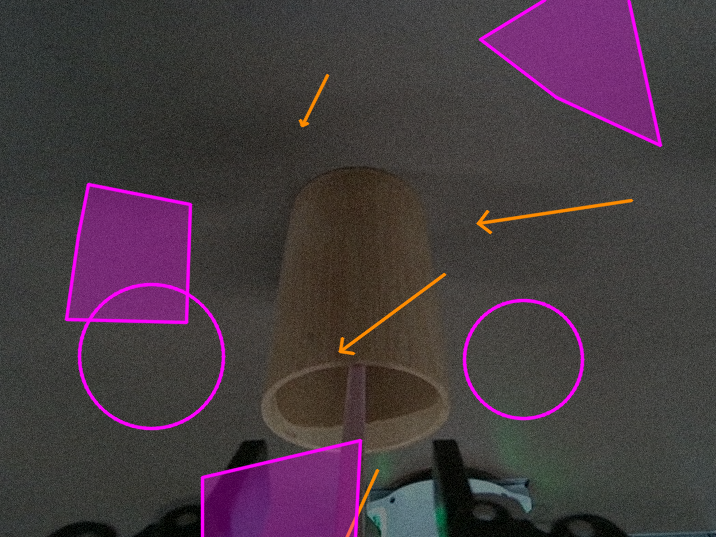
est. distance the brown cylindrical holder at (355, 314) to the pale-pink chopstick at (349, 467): 8.3 centimetres.
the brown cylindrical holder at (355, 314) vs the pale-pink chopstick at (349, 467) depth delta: 7.4 centimetres.
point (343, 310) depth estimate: 22.6 centimetres.
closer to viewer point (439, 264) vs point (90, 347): Point (439, 264).
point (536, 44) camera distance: 23.6 centimetres.
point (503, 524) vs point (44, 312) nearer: Point (503, 524).
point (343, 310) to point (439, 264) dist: 13.0 centimetres.
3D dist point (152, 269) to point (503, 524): 29.4 centimetres.
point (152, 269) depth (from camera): 34.8 centimetres.
